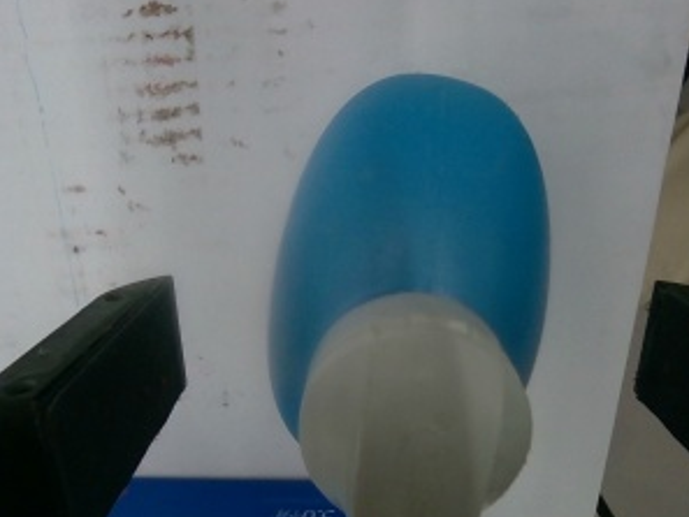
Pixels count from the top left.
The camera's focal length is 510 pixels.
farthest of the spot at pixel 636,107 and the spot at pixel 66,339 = The spot at pixel 636,107
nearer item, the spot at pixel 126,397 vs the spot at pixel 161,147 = The spot at pixel 126,397
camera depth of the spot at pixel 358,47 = 23.1 cm
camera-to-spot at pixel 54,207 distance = 25.0 cm
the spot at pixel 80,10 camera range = 22.7 cm
